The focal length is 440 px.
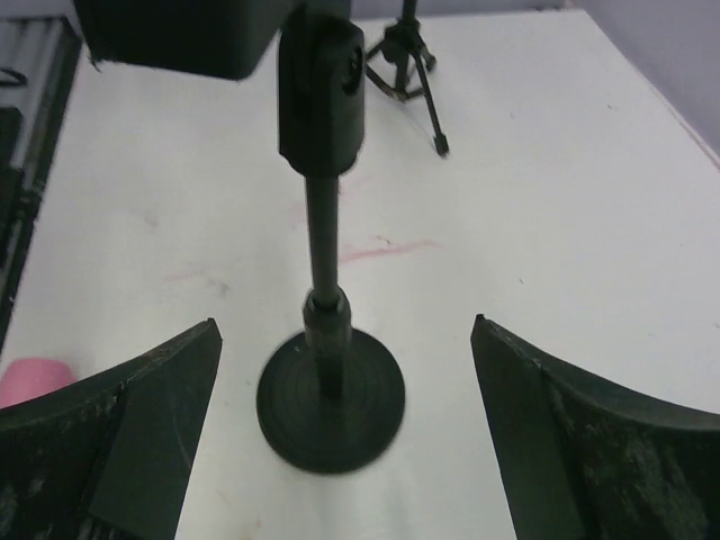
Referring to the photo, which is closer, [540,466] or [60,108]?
[540,466]

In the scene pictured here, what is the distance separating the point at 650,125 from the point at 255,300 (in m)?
0.49

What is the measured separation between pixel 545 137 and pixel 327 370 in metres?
0.38

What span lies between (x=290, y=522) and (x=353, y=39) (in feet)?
0.93

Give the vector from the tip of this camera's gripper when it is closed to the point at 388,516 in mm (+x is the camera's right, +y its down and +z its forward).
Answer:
(23, 141, 139)

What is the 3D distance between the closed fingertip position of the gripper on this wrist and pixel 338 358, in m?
0.11

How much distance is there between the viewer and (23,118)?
18.72 inches

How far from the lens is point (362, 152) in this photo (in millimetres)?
469

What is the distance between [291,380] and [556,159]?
361 millimetres

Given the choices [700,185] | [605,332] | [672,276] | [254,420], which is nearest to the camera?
[254,420]

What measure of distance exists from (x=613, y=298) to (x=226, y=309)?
0.33m

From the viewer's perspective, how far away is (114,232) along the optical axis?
403 millimetres

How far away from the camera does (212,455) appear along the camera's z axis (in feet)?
1.00

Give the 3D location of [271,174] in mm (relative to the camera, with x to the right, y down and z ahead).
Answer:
(-93, -99, 447)

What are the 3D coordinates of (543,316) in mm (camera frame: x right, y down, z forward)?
(152, 37, 371)

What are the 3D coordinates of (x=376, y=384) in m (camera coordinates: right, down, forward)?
(0.010, 0.081, 0.320)

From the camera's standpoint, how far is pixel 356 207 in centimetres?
42.8

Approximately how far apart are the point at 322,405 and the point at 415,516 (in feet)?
0.31

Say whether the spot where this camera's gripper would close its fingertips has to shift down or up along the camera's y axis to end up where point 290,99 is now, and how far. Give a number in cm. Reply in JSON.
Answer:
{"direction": "up", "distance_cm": 6.6}

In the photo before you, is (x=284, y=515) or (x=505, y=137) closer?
(x=284, y=515)

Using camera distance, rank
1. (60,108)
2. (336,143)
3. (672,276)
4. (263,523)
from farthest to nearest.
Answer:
1. (60,108)
2. (672,276)
3. (263,523)
4. (336,143)

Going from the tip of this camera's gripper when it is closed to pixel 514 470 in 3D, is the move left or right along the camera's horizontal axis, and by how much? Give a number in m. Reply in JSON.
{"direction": "right", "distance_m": 0.044}

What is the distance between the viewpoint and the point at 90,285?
0.37m

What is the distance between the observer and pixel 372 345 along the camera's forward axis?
337 mm

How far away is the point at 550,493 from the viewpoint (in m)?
0.09

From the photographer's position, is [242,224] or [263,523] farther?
[242,224]

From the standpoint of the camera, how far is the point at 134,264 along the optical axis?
1.263 ft
